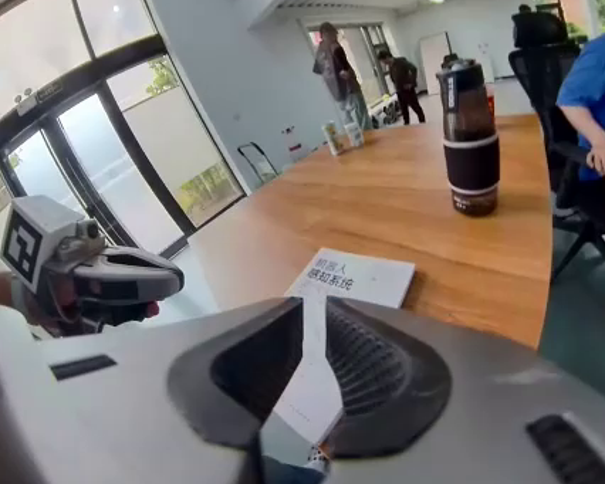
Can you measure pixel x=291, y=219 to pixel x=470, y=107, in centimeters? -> The straight-line distance between pixel x=291, y=219 and pixel x=470, y=107 is 49.6 cm.
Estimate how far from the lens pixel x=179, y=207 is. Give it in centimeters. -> From the viewpoint of this photo, pixel x=179, y=207 is 270.0 cm away.
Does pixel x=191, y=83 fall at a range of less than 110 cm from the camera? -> no
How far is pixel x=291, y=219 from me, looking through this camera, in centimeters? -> Relative to the camera, pixel x=291, y=219 sits at a depth of 61.2 cm.
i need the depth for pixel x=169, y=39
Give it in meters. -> In camera coordinates, pixel x=169, y=39 has a depth of 1.668 m.
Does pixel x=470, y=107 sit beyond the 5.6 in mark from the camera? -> yes
